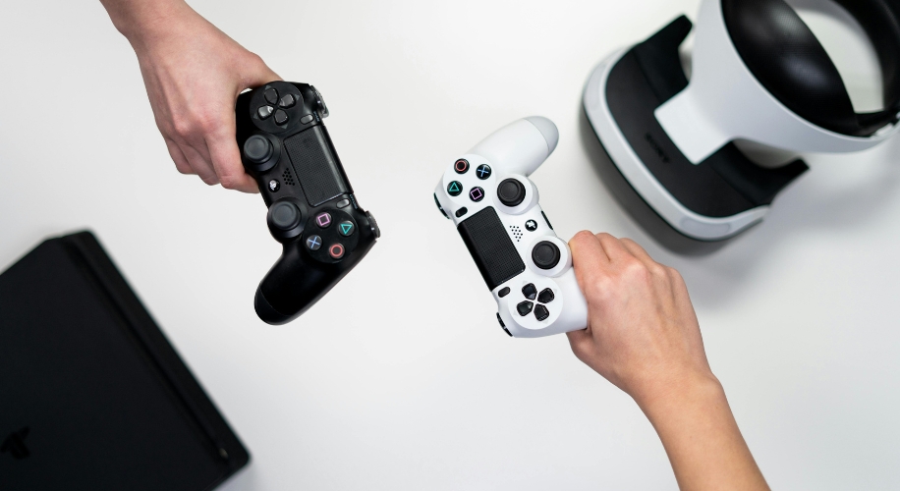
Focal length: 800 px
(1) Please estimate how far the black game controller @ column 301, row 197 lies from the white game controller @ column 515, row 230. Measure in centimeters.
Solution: Approximately 16.1 cm
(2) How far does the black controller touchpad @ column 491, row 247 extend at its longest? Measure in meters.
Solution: Approximately 0.055 m
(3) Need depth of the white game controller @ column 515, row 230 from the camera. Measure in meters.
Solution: Approximately 0.603 m
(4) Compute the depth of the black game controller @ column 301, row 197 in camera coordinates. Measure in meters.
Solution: Approximately 0.584 m
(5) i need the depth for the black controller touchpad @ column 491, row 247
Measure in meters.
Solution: Approximately 0.603 m
